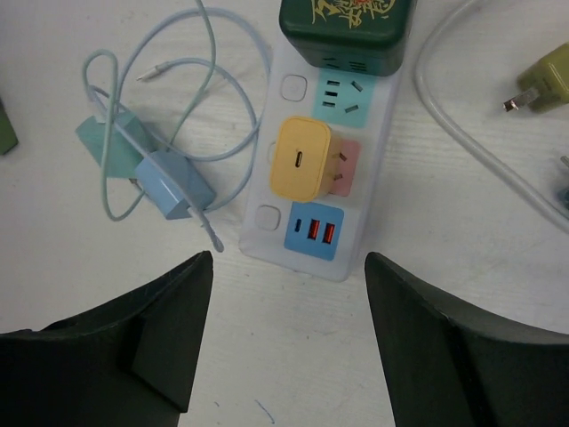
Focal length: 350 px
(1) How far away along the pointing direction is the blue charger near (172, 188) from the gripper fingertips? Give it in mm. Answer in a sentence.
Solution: The forward distance from the fingertips along the gripper's axis to the blue charger near (172, 188) is 92 millimeters.
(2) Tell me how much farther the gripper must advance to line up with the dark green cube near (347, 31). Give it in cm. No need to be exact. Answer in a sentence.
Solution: The gripper's remaining advance to be level with the dark green cube near (347, 31) is 7 centimeters.
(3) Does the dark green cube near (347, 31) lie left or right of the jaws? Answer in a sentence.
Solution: In this image, the dark green cube near (347, 31) sits on the gripper's right.
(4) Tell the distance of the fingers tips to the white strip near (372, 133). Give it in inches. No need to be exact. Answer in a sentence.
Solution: The white strip near (372, 133) sits 4 inches from the gripper's fingertips.
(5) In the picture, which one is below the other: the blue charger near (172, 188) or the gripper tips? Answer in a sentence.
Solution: In the picture, the gripper tips are below the blue charger near (172, 188).
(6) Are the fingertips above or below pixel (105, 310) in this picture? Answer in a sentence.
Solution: In the picture, the fingertips are above pixel (105, 310).
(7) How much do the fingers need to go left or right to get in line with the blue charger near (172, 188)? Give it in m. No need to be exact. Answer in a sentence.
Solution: Centering the tool tip on the blue charger near (172, 188) calls for a sideways translation of 0.08 meters to the left.
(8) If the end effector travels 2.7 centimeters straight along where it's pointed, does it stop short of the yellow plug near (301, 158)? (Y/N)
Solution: Y
